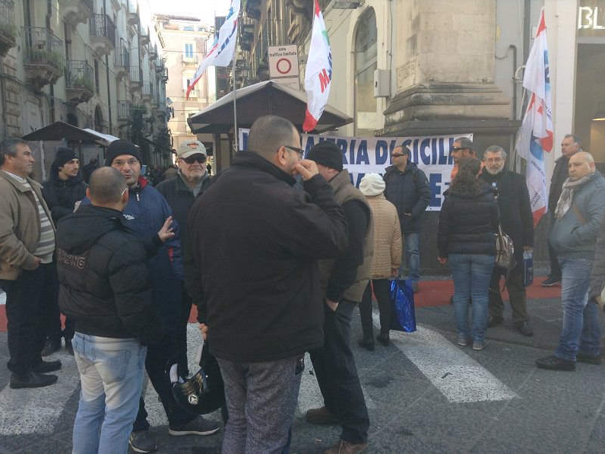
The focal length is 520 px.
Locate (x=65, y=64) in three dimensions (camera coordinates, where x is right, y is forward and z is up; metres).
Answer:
(-9.20, 20.34, 6.32)

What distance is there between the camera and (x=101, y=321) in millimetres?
2490

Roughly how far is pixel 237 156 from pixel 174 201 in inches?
62.9

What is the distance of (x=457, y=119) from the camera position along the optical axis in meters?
8.48

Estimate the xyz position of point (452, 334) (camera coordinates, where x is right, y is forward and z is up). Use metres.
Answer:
(1.56, 5.44, -1.12)

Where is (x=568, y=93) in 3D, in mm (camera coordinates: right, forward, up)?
(4501, 8844, 2247)

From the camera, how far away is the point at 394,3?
955 centimetres

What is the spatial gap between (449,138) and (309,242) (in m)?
6.62

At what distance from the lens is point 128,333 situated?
8.30 ft

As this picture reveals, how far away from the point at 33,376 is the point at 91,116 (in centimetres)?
2234

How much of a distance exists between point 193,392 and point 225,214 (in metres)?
1.14

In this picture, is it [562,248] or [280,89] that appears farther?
[280,89]

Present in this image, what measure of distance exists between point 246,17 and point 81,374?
114 ft

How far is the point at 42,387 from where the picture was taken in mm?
4125

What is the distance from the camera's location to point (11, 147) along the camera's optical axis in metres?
3.91

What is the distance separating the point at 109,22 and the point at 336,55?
55.2 ft

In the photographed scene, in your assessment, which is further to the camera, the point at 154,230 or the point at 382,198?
the point at 382,198

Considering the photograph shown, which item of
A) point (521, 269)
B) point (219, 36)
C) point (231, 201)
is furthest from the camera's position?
point (219, 36)

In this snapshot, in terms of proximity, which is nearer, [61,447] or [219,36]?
[61,447]

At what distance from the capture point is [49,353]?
15.9ft

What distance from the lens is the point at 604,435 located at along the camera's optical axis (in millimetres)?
3316

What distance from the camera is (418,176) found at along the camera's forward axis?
7.20 meters

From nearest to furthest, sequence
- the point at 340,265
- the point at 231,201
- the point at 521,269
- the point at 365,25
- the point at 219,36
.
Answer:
1. the point at 231,201
2. the point at 340,265
3. the point at 521,269
4. the point at 219,36
5. the point at 365,25
